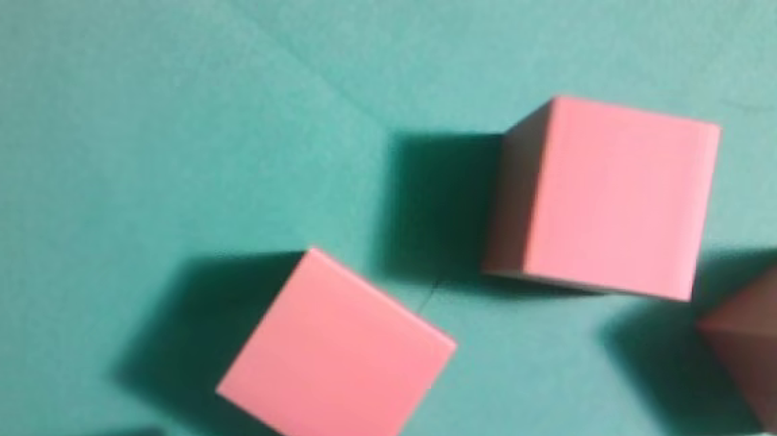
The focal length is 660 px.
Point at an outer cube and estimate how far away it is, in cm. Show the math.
Pixel: (604, 189)
Edges: (500, 180), (704, 213)
Size in the image = √((704 − 500)² + (213 − 180)²) = 207 px
Physical size ≈ 3.7 cm
Depth = focal length × physical size / size in the image = 660 × 3.7 / 207 = 11.8 cm
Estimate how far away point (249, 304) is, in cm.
14.0
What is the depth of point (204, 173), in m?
0.139
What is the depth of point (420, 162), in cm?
14.1
